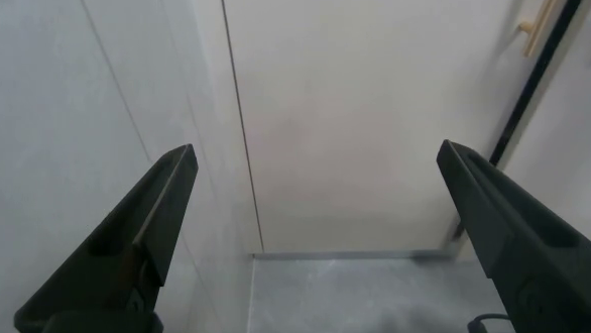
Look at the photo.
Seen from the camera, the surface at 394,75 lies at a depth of 0.46 meters.
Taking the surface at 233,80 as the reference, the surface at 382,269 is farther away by 0.35 meters.
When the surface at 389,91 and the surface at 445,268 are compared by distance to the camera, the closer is the surface at 389,91.
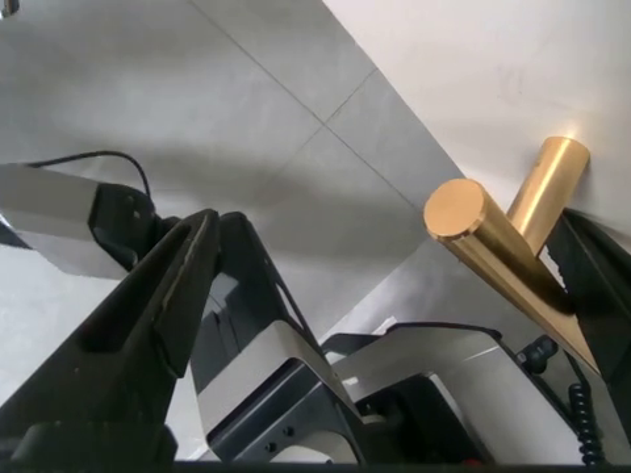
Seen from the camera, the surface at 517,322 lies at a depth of 0.78 meters.
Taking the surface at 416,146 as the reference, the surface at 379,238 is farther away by 0.16 meters.
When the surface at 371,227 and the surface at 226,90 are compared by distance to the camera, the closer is the surface at 226,90.
